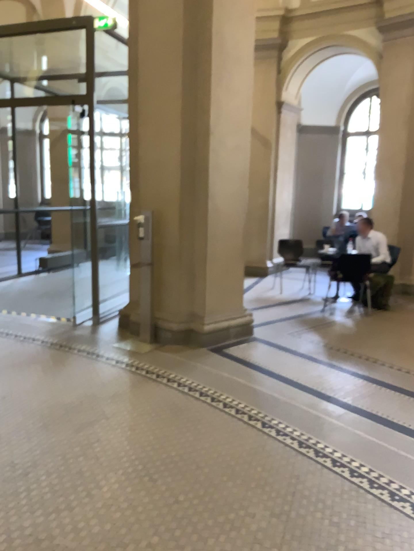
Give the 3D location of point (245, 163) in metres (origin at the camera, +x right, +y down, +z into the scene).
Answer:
(0.39, -1.13, 4.75)

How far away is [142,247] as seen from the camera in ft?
15.8

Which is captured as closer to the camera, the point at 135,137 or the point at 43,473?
the point at 43,473

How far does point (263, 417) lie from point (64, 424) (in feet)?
4.34

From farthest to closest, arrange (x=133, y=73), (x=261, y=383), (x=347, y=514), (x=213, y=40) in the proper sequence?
(x=133, y=73)
(x=213, y=40)
(x=261, y=383)
(x=347, y=514)

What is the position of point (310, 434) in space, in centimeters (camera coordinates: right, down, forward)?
(66, 104, 299)

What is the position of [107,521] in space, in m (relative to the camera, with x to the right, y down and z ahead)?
(-0.46, 1.15, 2.16)

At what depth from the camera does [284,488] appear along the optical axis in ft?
8.00

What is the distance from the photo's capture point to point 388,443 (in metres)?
2.91

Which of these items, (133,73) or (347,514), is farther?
(133,73)

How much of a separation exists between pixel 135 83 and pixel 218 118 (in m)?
0.94

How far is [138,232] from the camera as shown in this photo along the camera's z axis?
4.85 m

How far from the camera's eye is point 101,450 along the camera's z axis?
275 centimetres

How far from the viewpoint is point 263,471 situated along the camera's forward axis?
2.58m

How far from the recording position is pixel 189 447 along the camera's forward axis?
279cm

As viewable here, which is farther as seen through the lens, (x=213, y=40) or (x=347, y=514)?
(x=213, y=40)

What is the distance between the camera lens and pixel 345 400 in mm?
3502

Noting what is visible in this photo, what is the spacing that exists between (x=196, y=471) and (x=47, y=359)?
2129 mm

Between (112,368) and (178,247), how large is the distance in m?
1.37

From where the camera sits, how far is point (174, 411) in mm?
3250

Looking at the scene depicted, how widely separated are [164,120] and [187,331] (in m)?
2.10

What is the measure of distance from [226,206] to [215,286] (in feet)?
2.66

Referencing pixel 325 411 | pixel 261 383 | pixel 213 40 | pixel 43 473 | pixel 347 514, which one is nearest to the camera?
pixel 347 514
